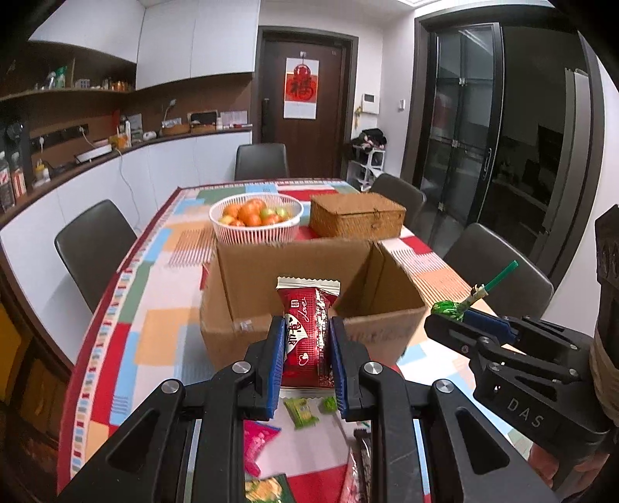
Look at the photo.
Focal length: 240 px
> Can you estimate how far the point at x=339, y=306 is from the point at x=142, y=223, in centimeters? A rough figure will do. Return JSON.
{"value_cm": 170}
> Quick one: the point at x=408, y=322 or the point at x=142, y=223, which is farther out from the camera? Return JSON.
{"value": "point at x=142, y=223"}
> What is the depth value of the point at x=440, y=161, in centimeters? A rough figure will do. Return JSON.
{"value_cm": 151}
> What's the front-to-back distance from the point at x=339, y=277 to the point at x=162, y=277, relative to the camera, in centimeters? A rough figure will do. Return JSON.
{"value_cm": 10}
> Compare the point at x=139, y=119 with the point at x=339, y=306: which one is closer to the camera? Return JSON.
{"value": "point at x=339, y=306"}
